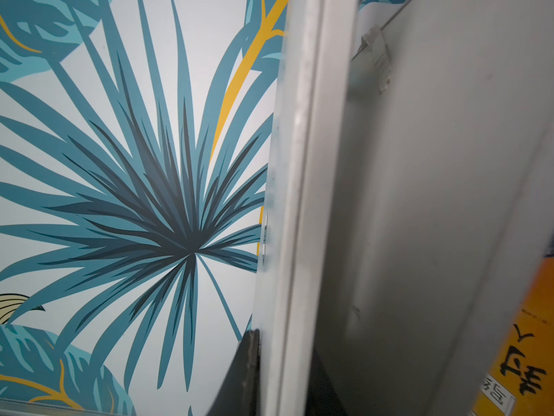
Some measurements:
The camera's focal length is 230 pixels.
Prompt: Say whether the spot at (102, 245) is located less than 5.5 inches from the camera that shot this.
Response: no

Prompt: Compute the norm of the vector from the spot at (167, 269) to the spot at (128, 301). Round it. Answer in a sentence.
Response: The spot at (128, 301) lies at a distance from the spot at (167, 269) of about 3 inches.

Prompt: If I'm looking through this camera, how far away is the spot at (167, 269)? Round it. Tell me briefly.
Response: The spot at (167, 269) sits 13 inches from the camera.

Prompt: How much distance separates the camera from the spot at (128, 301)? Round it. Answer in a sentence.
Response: Seen from the camera, the spot at (128, 301) lies at a depth of 13 inches.

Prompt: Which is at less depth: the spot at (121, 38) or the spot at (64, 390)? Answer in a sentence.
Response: Between the spot at (121, 38) and the spot at (64, 390), the one closer to the camera is the spot at (121, 38).

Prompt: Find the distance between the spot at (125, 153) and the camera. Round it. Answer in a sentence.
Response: In camera coordinates, the spot at (125, 153) has a depth of 12 inches.

